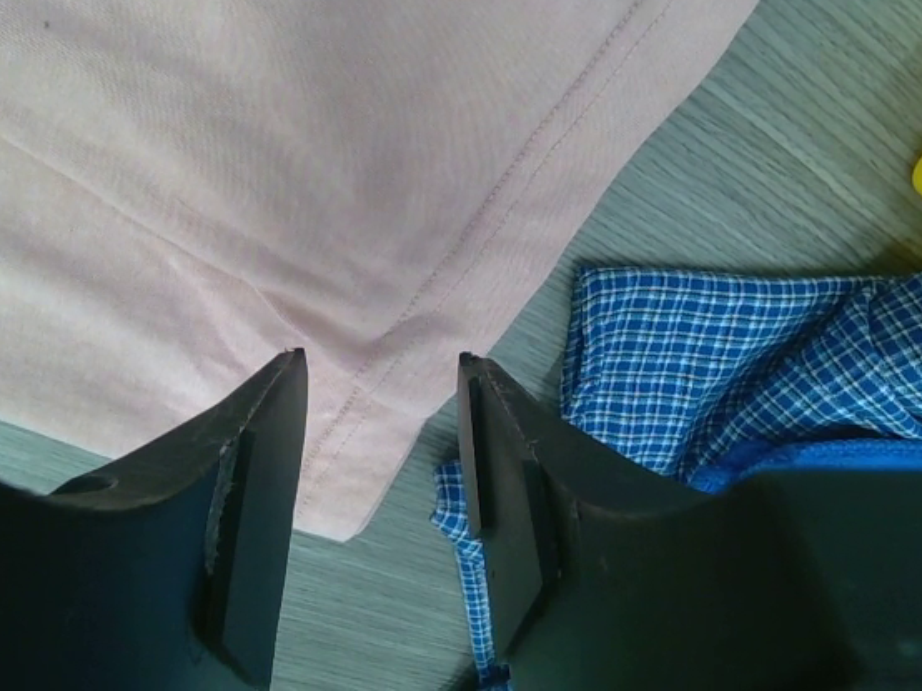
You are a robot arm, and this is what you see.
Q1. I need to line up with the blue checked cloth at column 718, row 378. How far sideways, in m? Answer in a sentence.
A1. I'd say 0.107 metres right.

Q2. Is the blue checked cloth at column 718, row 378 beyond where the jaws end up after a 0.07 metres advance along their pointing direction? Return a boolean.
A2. False

